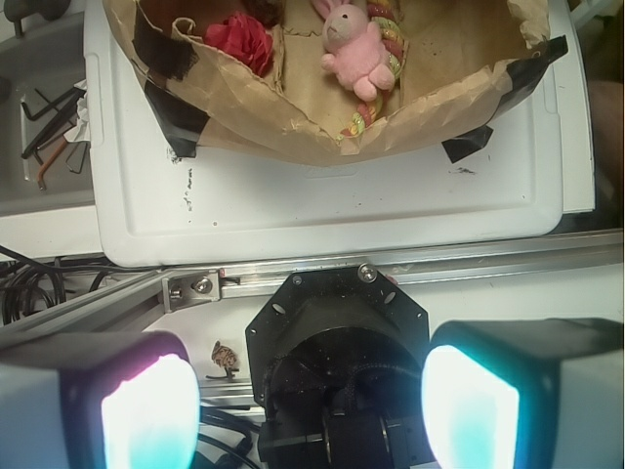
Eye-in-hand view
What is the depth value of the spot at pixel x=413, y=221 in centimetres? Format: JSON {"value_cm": 27.5}
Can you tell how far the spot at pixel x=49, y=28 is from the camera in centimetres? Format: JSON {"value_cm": 29.4}
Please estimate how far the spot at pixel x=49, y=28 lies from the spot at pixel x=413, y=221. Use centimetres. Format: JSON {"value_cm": 40.5}
